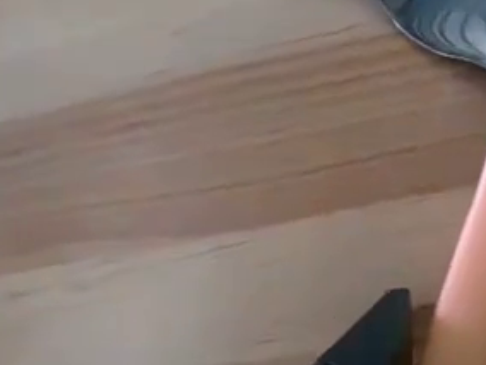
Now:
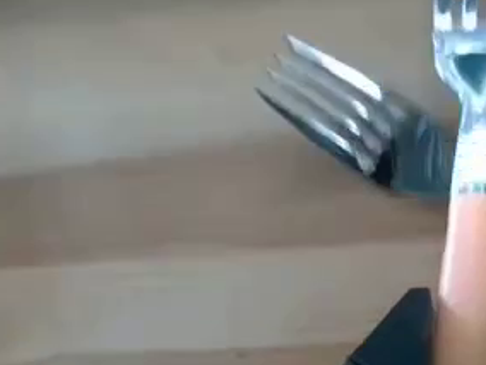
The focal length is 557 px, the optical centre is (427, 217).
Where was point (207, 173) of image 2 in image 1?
[99, 140]
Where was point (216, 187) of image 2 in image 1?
[114, 158]
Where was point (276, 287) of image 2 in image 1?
[219, 285]
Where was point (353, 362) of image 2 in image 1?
on the gripper
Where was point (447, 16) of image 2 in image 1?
out of view
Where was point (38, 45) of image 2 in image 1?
out of view
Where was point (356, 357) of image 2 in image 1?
on the gripper
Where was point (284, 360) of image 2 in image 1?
out of view
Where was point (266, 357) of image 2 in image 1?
out of view
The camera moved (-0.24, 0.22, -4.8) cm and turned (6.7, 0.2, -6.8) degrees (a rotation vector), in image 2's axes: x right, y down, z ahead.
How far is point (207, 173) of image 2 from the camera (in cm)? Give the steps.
In image 1: (99, 140)
Lens distortion: small
Corrected for the turn = (99, 140) rotated by (-6.7, -0.2, 6.8) degrees = (108, 168)
Shift in x = 108 - 207 = -99 px
Pixels from centre = 108 - 427 = -319 px
Depth = (focal length × move right - pixels from centre × move ahead) / shift = (557 × (-0.24) - (-319) × (-4.8)) / (-99) = (-133.68 - 1531.2) / (-99) = -1664.88 / (-99) = 16.8 cm
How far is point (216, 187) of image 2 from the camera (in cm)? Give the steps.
In image 1: (114, 158)
Lens distortion: small
Corrected for the turn = (114, 158) rotated by (-6.7, -0.2, 6.8) degrees = (120, 187)
Shift in x = 120 - 216 = -96 px
Pixels from centre = 120 - 427 = -307 px
Depth = (focal length × move right - pixels from centre × move ahead) / shift = (557 × (-0.24) - (-307) × (-4.8)) / (-96) = (-133.68 - 1473.6) / (-96) = -1607.28 / (-96) = 16.7 cm
